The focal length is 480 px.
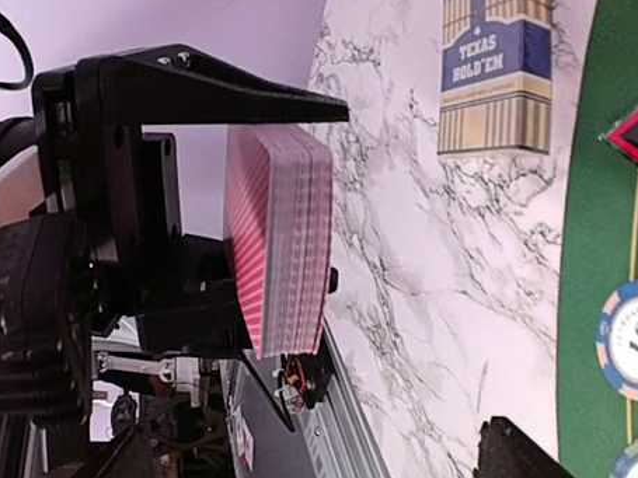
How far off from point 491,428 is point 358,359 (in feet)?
0.929

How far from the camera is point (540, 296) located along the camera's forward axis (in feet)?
0.641

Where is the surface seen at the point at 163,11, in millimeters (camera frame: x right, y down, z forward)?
(-180, -260, 495)

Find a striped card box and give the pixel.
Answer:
(495,59)

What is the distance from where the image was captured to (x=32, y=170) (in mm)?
138

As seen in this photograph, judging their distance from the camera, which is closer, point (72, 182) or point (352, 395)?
point (72, 182)

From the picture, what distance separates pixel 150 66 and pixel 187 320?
8.9 cm

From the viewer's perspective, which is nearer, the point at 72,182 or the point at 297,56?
the point at 72,182

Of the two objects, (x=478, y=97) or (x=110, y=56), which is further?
(x=478, y=97)

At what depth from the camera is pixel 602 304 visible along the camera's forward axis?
6.33 inches

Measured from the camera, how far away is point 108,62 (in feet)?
0.416

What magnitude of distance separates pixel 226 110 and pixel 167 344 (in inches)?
3.47

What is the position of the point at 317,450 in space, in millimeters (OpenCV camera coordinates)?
(-1, 207, 444)

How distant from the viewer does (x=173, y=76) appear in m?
0.134

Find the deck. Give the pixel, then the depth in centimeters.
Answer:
(283, 243), 12.5 centimeters

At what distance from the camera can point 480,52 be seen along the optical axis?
0.685ft

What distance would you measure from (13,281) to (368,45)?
1.171 ft

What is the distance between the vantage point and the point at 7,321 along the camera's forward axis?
0.077 metres

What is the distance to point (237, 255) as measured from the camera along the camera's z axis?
168 millimetres
